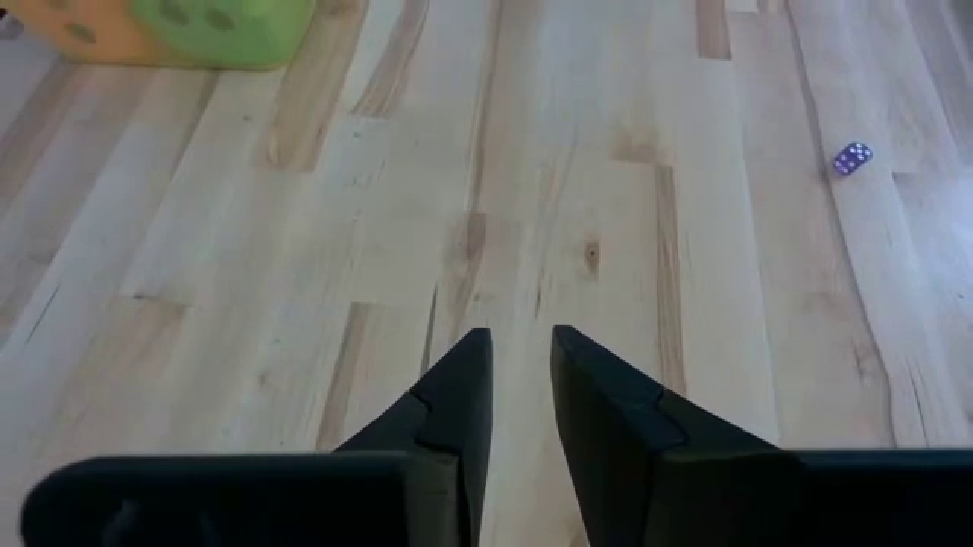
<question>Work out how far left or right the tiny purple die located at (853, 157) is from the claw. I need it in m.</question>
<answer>right 0.208 metres</answer>
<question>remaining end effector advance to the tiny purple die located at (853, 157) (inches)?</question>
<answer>7.8 inches</answer>
